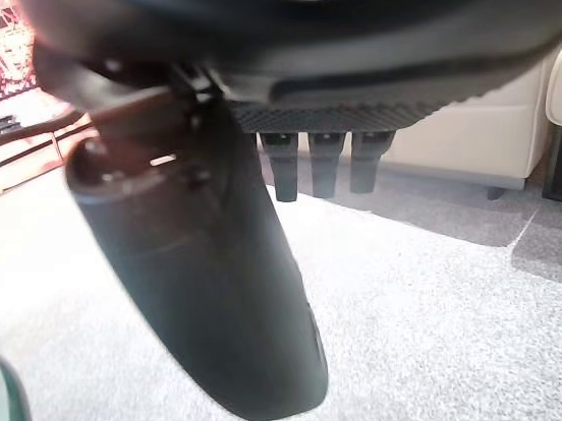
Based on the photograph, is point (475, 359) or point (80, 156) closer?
point (80, 156)

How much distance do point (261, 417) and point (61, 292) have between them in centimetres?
104.7

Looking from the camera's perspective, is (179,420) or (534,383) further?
(179,420)

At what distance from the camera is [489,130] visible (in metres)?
0.552

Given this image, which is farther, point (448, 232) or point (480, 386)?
point (448, 232)

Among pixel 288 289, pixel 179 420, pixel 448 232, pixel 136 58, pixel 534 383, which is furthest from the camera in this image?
pixel 448 232

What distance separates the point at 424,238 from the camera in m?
0.638

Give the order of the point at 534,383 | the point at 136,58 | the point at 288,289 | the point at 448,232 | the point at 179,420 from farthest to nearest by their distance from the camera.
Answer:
the point at 448,232
the point at 179,420
the point at 534,383
the point at 288,289
the point at 136,58

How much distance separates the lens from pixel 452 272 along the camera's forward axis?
0.545 meters

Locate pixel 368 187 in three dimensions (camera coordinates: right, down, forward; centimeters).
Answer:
(3.8, -1.0, 13.2)

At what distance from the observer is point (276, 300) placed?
6.9 cm

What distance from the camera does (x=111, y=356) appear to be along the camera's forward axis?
0.641 meters

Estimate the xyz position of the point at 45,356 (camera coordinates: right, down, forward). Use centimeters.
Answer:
(-52.7, 32.7, 70.1)

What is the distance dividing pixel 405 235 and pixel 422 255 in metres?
0.074

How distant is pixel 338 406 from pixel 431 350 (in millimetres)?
160

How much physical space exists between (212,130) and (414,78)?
0.037m

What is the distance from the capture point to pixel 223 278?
62mm

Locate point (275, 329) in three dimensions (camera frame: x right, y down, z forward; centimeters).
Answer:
(-0.1, 2.8, 7.0)

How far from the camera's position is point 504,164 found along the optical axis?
56.5 centimetres

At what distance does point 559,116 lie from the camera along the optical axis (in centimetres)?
44.2

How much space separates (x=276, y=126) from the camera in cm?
7.8

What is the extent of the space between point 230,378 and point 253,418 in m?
0.018

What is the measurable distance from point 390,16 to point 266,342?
0.218 ft
